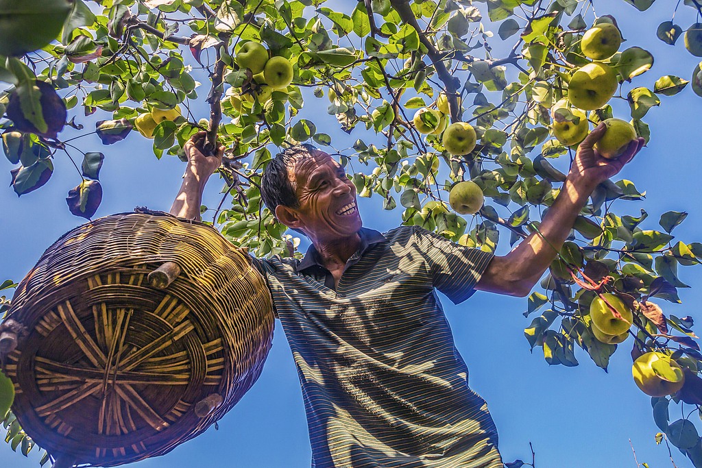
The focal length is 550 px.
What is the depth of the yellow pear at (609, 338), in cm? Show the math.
Edge pixels: (590, 326), (628, 335)
True size ≈ 10.0 cm
Apparent size = √((628 − 590)² + (335 − 326)²) = 39 px
Depth = focal length × true size ÷ apparent size = 550 × 10.0 ÷ 39 = 141.0 cm
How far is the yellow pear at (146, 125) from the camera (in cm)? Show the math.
Edge pixels: (149, 112), (149, 139)
True size ≈ 8.0 cm
Apparent size = 139 − 112 = 27 px
Depth = focal length × true size ÷ apparent size = 550 × 8.0 ÷ 27 = 163.0 cm
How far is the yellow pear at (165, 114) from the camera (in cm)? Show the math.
Edge pixels: (151, 116), (180, 111)
True size ≈ 8.3 cm
Apparent size = √((180 − 151)² + (116 − 111)²) = 29 px
Depth = focal length × true size ÷ apparent size = 550 × 8.3 ÷ 29 = 157.4 cm
